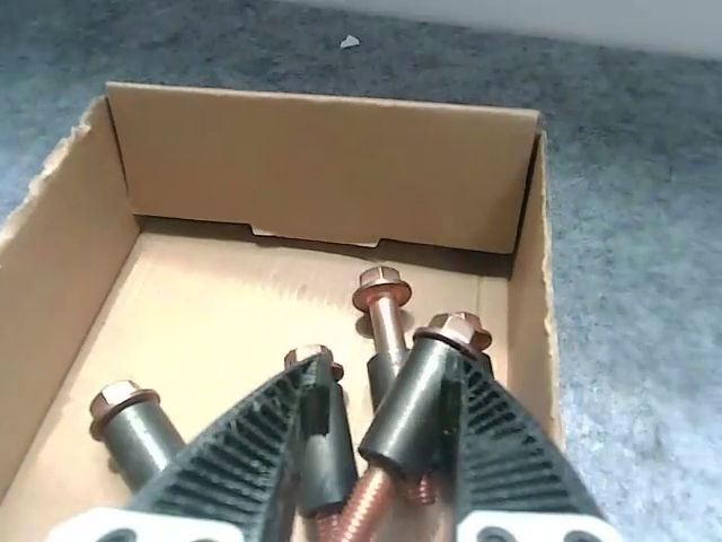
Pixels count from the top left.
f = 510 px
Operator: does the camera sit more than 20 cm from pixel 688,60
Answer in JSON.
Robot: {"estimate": true}
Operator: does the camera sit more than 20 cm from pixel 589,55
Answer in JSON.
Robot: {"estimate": true}
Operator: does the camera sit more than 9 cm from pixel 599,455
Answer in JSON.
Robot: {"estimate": true}
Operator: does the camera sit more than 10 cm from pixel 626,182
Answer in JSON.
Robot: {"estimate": true}
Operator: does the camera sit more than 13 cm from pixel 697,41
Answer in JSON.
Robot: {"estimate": true}
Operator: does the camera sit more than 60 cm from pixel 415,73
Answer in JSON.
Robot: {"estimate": false}
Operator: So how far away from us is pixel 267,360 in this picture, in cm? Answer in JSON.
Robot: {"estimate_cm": 17}
